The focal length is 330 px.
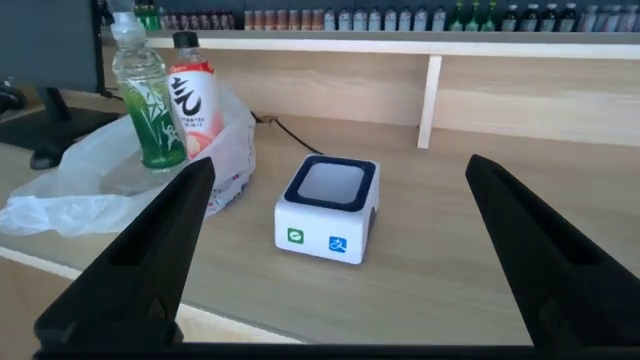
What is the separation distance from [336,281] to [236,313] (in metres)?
0.099

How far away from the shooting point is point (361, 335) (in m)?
0.272

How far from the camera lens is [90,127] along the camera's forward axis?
66.2cm

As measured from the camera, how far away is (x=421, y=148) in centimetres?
56.0

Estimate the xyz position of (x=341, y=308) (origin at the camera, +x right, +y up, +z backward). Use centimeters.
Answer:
(1.8, -11.7, -29.4)

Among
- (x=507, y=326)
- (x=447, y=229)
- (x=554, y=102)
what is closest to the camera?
(x=507, y=326)

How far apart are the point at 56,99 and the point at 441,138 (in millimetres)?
780

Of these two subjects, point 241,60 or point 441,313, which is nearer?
point 441,313

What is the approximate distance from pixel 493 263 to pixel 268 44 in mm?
463

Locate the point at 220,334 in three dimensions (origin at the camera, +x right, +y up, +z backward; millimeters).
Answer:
(-95, -146, -303)

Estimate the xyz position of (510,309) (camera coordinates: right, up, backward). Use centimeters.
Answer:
(16.9, -11.7, -28.9)

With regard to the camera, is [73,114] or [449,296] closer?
[449,296]

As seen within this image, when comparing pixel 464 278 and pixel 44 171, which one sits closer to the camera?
pixel 464 278

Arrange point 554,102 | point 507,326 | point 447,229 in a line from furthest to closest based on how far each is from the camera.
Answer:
point 554,102 > point 447,229 > point 507,326

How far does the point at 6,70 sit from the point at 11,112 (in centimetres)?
21.9

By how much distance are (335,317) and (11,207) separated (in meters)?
0.334

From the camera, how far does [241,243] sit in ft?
1.201

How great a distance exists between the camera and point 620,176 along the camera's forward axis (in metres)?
0.472

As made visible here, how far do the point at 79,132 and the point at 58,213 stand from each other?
0.430m

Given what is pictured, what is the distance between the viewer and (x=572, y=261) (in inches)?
3.05

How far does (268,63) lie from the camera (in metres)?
0.670

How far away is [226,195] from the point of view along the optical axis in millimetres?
413

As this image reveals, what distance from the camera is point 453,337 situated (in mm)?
268
